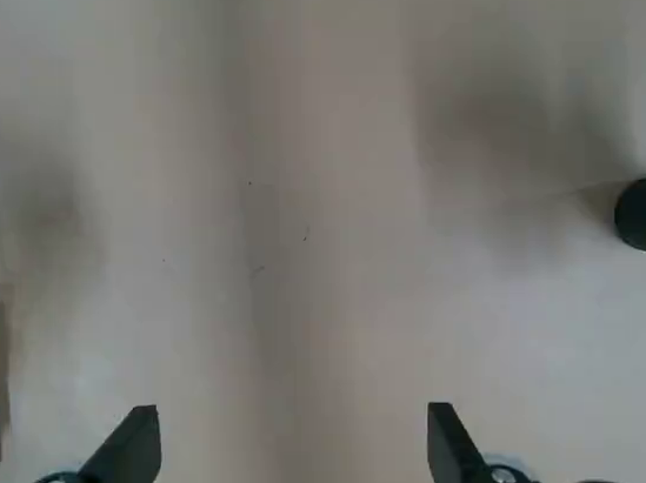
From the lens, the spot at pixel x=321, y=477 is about 63.1 centimeters away.
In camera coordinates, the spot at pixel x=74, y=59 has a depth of 58.2 centimeters.
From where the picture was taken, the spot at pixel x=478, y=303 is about 60.4 centimeters away.
